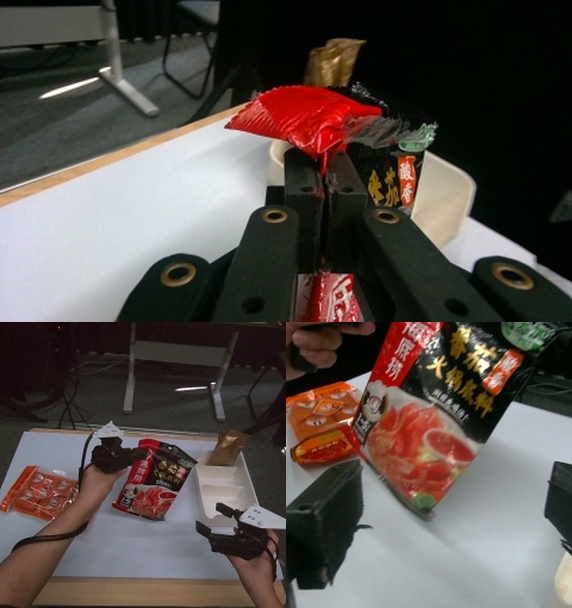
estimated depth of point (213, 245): 313mm
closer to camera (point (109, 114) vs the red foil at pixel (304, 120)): The red foil at pixel (304, 120)
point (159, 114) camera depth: 1536mm
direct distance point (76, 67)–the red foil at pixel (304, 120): 2053mm
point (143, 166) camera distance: 374mm
